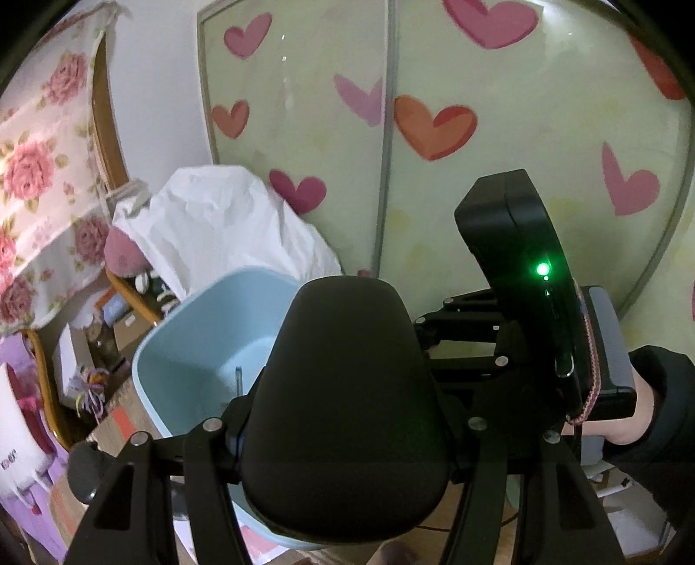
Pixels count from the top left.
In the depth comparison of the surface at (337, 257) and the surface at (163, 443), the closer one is the surface at (163, 443).
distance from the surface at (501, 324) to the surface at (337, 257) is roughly 80.2 centimetres
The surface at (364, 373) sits 8.0 centimetres from the camera.
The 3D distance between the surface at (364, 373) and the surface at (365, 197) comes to 68.7 centimetres.
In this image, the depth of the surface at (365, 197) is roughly 69.3 centimetres.
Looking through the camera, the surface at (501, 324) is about 12.6 centimetres away.
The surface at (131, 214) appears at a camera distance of 53.9 centimetres.
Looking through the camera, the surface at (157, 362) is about 29.3 centimetres away.
